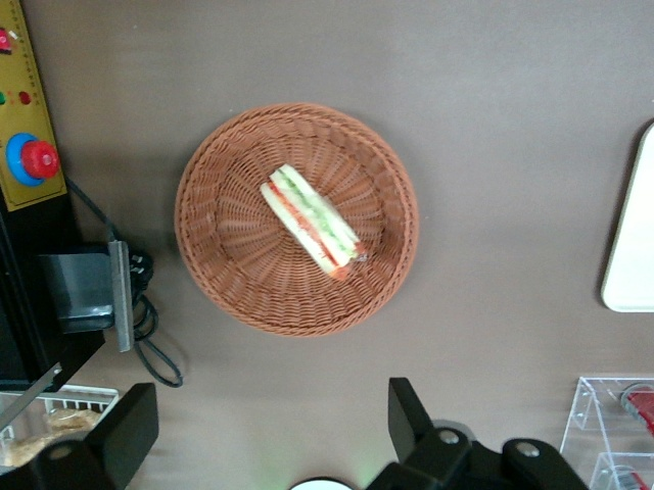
**Suppose the fingers open to 20 cm. Is the round wicker basket near <211, 256> too wide to slip between them? True or false?**
True.

**To get to the round wicker basket near <211, 256> in this view, which way must the sandwich near <311, 221> slide, left or right?**
Left.

